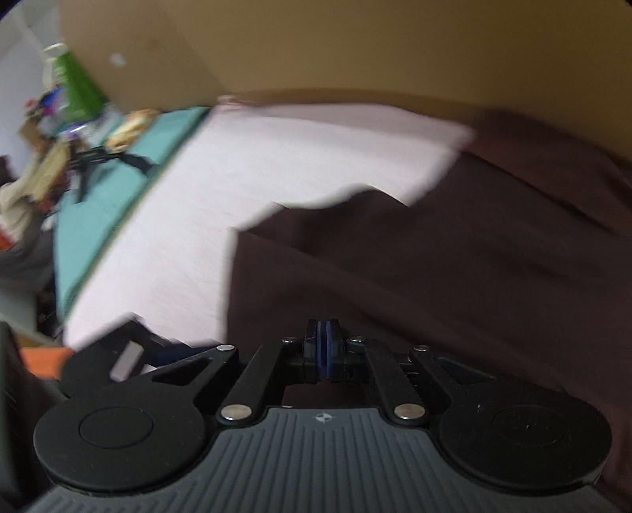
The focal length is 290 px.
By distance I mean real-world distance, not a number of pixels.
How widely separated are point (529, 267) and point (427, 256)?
0.062 meters

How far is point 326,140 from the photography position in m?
0.256

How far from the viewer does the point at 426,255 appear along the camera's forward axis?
166mm

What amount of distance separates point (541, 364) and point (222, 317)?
197mm

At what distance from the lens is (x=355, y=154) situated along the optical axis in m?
0.231

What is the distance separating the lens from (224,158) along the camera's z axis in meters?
0.317

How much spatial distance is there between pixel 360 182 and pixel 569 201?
0.498 ft

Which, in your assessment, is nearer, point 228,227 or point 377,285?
point 377,285

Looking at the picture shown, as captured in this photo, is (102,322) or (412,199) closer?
(412,199)

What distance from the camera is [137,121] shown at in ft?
1.869

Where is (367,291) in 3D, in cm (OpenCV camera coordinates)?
(2.3, 1.2, 15.3)

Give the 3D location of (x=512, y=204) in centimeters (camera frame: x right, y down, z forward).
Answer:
(11.9, -4.0, 15.5)

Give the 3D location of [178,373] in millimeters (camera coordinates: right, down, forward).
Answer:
(-40, 29, 70)

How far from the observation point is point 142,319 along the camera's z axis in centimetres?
23.5

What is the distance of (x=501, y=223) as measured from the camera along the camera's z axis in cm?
15.2

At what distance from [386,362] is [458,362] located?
0.072 ft

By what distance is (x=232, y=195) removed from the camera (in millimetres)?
269

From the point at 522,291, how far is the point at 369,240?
0.326 ft

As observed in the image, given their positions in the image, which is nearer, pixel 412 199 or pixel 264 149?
pixel 412 199

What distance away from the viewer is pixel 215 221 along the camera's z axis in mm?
258

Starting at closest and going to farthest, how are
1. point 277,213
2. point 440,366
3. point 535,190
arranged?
point 440,366 → point 535,190 → point 277,213

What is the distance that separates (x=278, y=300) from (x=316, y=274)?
27 millimetres

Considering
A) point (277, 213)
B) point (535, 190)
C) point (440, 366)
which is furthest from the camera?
point (277, 213)
